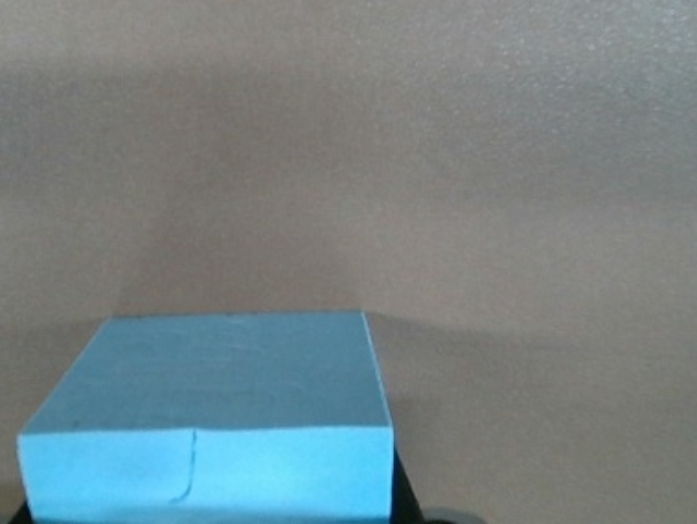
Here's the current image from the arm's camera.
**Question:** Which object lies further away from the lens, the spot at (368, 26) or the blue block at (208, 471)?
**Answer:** the spot at (368, 26)

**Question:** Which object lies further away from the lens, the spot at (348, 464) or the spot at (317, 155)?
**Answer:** the spot at (317, 155)

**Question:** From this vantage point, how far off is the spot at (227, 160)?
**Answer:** 157 mm

